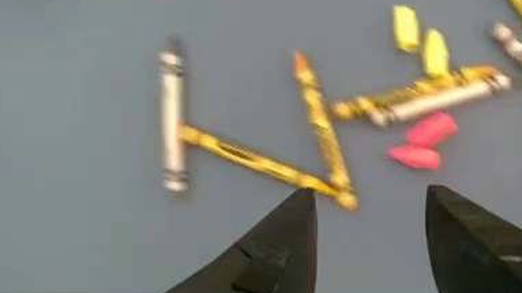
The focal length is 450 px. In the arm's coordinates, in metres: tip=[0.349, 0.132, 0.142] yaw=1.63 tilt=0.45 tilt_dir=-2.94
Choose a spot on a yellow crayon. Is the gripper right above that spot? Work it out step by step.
Yellow crayon: pixel (233, 153)
Going straight down, the gripper lands at: (365, 196)
Error right in the image ≈ -0.074 m
Error up in the image ≈ 0.024 m
Image right, in the arm's axes = (cos(yaw), sin(yaw)) = (cos(1.63), sin(1.63)) = (-0.059, 0.998)
Image up, in the arm's axes = (-sin(yaw), cos(yaw)) = (-0.998, -0.059)
Move = error right × image right + error up × image up = -0.074 × (-0.059, 0.998) + 0.024 × (-0.998, -0.059) = (-0.020, -0.075) m
Target = tip + move = (0.349, 0.132) + (-0.020, -0.075) = (0.329, 0.057) m
Length of the move = √((-0.020)² + (-0.075)²) = 0.078 m
Lined up (within 0.02 m)? 0.078 ≥ 0.02, so no
